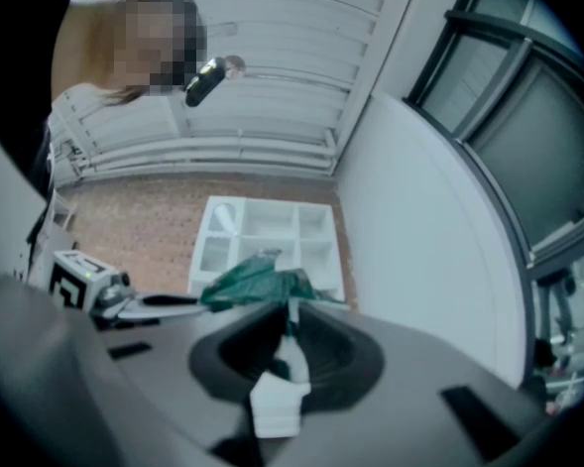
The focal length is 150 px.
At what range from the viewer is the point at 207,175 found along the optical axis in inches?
60.85

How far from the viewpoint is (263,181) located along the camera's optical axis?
163.1 centimetres

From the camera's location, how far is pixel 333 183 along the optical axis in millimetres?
1818

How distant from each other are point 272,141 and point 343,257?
4.309ft

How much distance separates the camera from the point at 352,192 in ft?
4.774

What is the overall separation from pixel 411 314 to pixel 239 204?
137.2cm

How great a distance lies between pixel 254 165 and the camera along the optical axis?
1.526m

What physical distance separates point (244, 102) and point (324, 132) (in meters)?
0.963

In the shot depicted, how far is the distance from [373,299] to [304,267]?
24.40 inches

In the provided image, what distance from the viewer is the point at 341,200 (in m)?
1.688

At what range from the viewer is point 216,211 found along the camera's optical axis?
1.026m

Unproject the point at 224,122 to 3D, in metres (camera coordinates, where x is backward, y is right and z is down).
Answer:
(-1.360, -0.759, -1.260)

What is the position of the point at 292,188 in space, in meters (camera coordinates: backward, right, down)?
(-1.660, 0.013, -0.511)

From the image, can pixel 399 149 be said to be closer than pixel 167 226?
Yes

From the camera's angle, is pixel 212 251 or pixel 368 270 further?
pixel 368 270

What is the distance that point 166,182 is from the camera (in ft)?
4.595

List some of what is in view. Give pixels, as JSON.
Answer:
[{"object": "pack", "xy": [256, 284]}]

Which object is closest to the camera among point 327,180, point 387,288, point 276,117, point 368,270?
point 387,288
